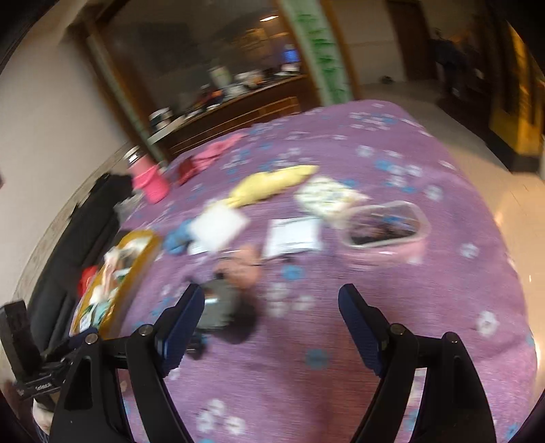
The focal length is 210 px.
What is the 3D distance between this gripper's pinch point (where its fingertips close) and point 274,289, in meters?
0.109

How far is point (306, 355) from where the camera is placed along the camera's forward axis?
0.550 ft

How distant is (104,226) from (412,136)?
63.69 inches

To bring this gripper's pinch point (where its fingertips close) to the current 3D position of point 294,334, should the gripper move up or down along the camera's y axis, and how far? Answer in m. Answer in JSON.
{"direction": "down", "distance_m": 0.067}

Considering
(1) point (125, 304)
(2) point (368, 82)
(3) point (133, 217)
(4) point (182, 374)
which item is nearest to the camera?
(4) point (182, 374)

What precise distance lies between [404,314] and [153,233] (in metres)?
0.415

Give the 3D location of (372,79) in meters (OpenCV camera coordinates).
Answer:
(1.986, -2.953, 2.978)

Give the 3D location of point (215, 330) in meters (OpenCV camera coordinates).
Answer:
(-0.052, 0.092, 0.170)

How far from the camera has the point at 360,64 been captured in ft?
9.174

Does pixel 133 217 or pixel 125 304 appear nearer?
pixel 125 304

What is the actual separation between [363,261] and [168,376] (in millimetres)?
269

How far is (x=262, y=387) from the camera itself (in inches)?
6.17

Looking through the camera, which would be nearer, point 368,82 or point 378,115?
point 378,115

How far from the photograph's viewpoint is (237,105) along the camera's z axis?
3.544 feet

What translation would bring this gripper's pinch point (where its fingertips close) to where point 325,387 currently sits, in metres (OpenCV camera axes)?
(0.045, 0.100, 0.009)

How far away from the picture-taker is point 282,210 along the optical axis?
32.5cm

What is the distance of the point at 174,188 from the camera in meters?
0.593

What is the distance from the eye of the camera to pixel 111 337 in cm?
24.1

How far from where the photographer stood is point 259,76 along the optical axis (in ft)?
3.329

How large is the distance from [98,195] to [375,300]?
1.651 metres

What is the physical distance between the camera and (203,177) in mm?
545

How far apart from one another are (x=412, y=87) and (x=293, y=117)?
12.593ft

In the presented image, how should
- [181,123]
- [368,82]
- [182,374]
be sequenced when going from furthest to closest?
[368,82]
[181,123]
[182,374]

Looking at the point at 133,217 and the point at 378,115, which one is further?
the point at 133,217

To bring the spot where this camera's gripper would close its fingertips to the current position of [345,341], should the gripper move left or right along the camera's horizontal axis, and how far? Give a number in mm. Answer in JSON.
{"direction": "right", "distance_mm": 66}

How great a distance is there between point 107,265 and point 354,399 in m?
0.487

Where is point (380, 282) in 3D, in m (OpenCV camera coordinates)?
(0.111, 0.054, 0.189)
